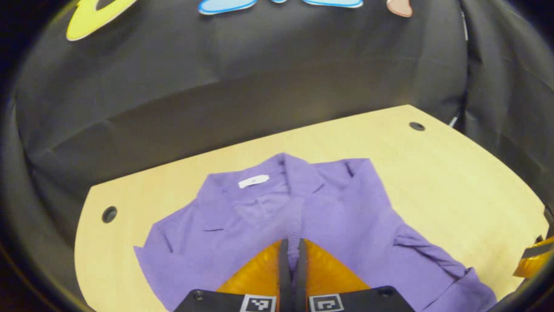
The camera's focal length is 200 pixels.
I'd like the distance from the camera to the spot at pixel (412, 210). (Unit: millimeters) 241
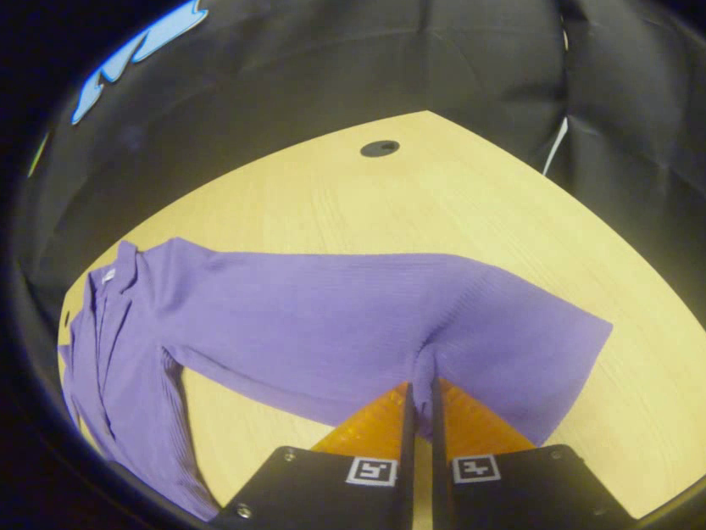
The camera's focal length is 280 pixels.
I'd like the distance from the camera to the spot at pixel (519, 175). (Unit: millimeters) 229
